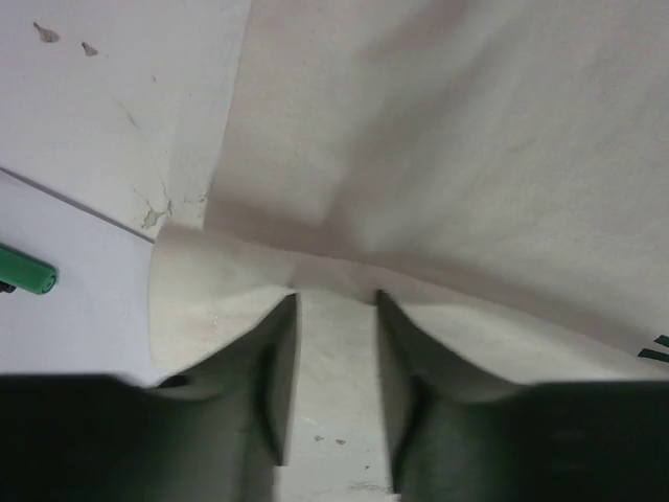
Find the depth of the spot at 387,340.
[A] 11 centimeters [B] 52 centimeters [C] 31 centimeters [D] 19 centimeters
A

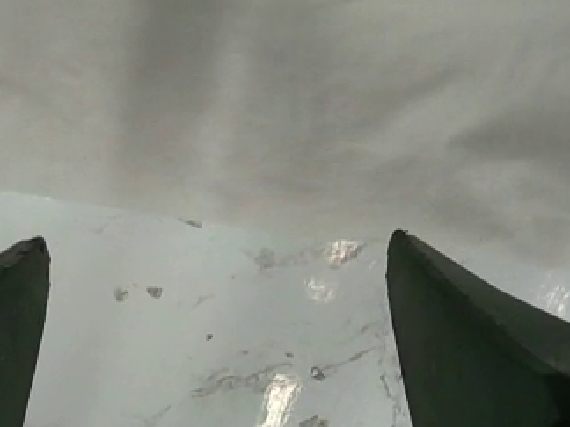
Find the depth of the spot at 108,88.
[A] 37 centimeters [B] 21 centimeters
B

